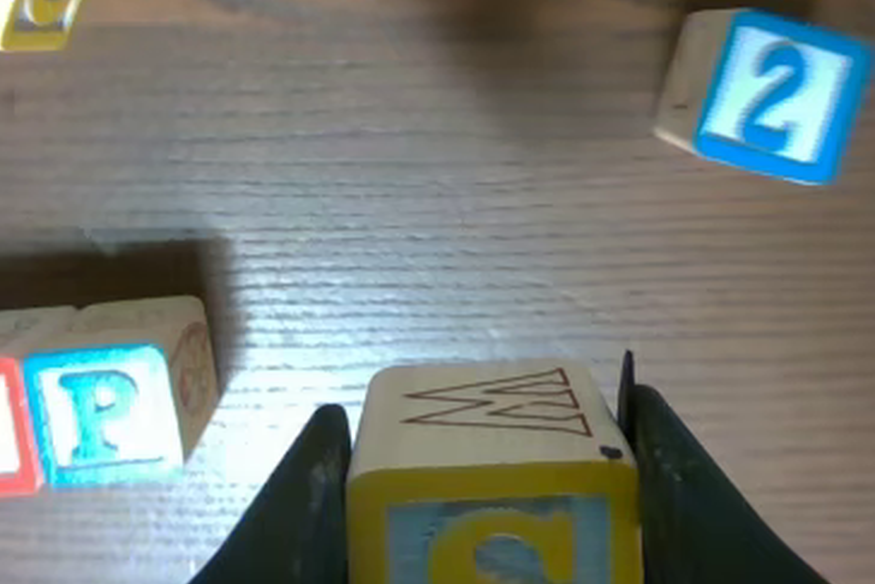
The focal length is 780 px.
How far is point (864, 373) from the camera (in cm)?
19.8
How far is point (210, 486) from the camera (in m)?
0.197
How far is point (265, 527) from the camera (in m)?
0.065
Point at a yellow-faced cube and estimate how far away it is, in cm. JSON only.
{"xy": [493, 532], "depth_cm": 7.8}
